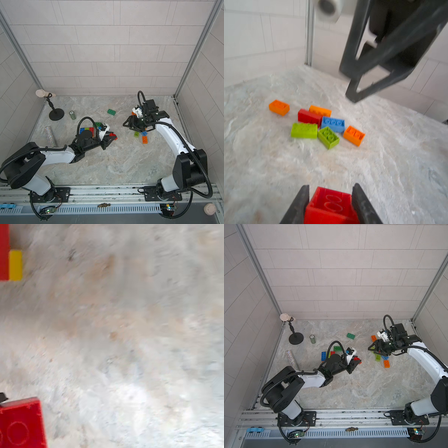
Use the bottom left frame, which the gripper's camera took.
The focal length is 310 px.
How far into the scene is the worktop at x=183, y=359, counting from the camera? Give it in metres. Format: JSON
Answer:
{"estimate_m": 0.268}
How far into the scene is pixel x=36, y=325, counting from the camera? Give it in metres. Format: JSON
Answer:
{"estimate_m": 0.356}
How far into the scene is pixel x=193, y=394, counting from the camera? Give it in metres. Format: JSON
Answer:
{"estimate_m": 0.269}
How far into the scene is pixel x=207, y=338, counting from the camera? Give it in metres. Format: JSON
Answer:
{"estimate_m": 0.255}
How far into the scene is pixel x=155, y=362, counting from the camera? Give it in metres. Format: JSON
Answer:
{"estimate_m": 0.281}
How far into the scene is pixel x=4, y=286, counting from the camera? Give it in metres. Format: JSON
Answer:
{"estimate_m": 0.379}
